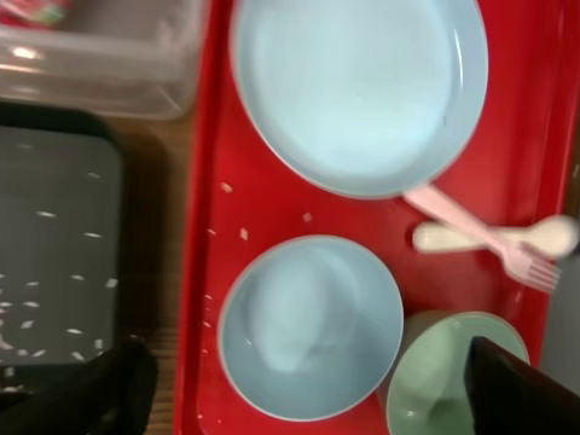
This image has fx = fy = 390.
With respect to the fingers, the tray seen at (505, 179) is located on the right.
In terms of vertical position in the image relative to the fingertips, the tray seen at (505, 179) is further up.
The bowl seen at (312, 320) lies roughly 19.9 centimeters from the fingertips.
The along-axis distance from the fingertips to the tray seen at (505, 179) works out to 23.6 centimeters.
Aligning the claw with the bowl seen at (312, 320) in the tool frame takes 0.2 centimeters right and 12.3 centimeters down.
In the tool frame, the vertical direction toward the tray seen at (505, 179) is down.
